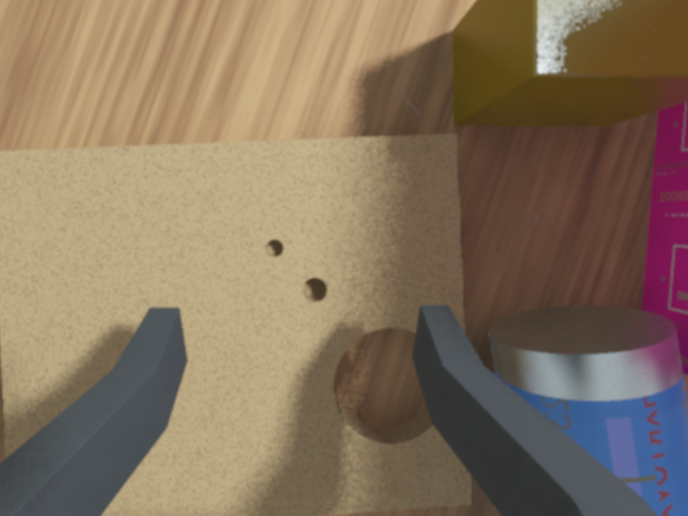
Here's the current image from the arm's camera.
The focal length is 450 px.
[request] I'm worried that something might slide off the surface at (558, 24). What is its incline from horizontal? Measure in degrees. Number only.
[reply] 0
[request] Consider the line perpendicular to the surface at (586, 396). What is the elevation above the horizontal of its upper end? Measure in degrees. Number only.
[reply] 62
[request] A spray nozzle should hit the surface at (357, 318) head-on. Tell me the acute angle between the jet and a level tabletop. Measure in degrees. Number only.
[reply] 90
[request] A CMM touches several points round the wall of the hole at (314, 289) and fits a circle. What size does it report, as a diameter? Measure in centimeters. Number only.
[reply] 1
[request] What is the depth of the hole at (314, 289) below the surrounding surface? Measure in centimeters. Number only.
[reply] 1
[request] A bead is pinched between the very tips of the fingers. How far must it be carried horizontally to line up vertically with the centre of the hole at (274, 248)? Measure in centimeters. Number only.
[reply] 3
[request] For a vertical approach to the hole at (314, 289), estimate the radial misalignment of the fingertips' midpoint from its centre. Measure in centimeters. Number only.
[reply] 1
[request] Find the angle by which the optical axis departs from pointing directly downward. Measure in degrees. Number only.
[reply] 7
